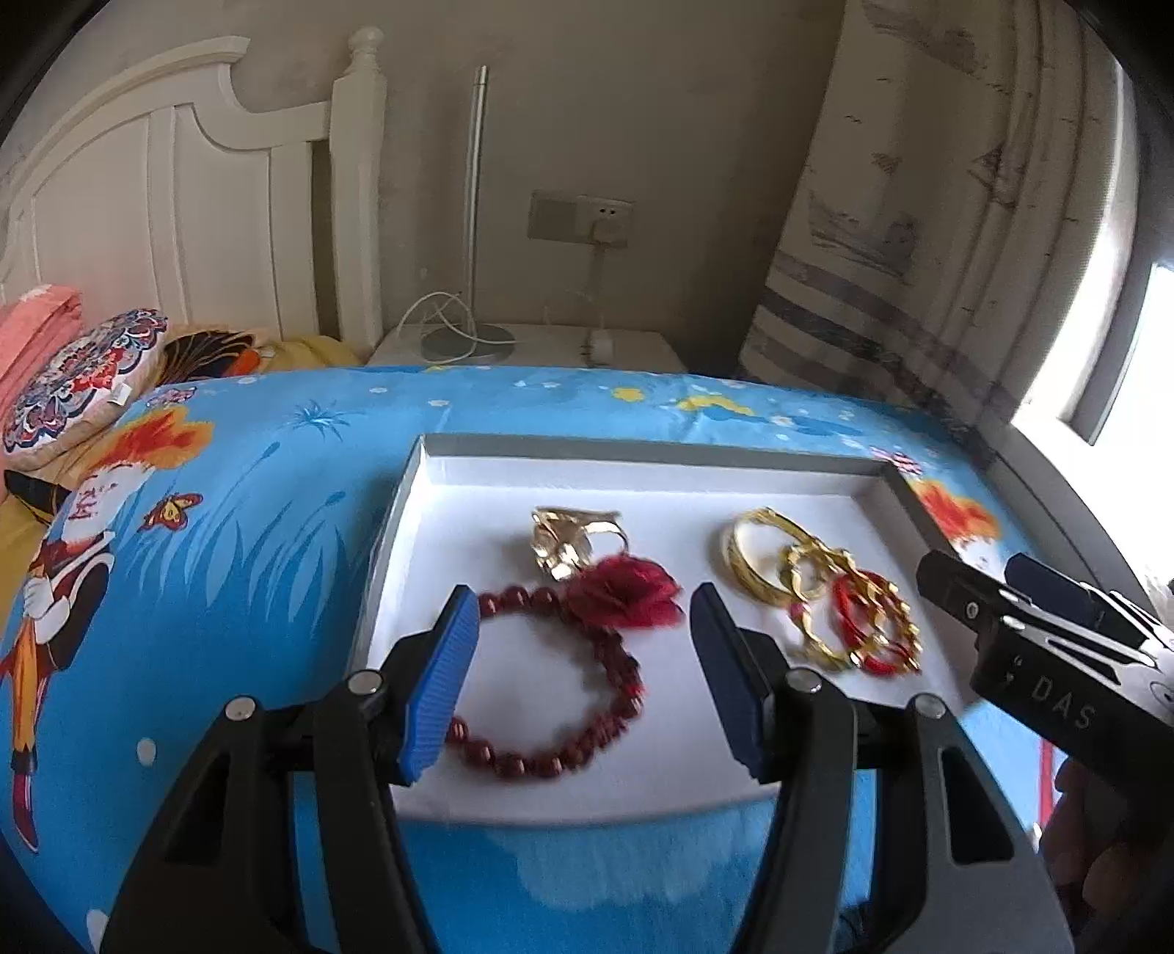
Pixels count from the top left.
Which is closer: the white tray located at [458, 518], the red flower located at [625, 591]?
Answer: The red flower
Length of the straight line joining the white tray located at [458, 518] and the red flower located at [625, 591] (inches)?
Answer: 3.6 in
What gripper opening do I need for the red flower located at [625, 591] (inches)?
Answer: 1.1 in
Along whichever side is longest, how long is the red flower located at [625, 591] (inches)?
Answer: 1.8 in
